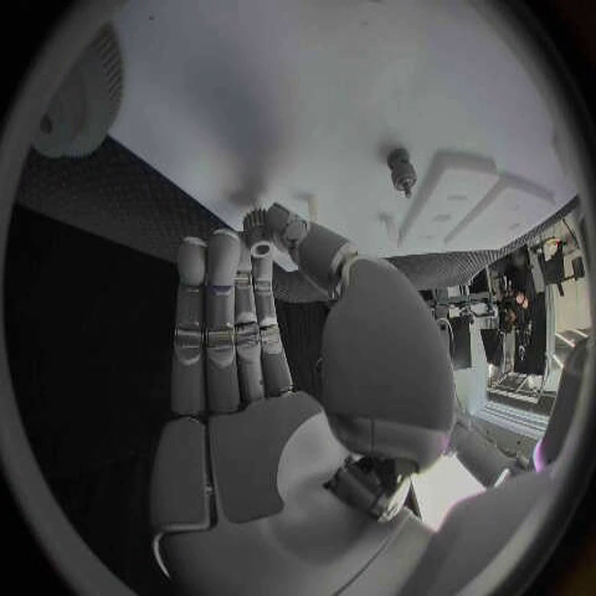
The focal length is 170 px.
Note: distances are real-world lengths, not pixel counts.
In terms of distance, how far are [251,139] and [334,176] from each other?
0.054m

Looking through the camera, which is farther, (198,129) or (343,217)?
(343,217)

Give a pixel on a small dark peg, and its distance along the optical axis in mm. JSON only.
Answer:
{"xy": [400, 165], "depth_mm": 69}

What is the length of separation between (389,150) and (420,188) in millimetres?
43

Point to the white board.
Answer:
(373,113)

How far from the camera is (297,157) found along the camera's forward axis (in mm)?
81

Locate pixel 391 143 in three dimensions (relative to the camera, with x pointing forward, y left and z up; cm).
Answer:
(6.6, -5.2, 6.5)

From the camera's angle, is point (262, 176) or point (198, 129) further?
point (262, 176)

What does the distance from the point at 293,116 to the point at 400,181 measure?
0.060m

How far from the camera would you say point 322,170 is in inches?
3.55

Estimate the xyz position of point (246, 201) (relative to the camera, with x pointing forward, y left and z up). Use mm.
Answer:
(114, 35, 56)

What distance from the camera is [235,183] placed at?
0.096m

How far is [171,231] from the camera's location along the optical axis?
14.2cm

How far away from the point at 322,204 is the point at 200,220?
110 millimetres

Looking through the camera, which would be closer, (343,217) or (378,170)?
(378,170)

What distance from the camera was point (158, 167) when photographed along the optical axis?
0.070 metres

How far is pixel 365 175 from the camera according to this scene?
91 mm

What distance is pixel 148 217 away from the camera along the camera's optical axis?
113 mm

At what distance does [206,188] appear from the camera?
96 mm
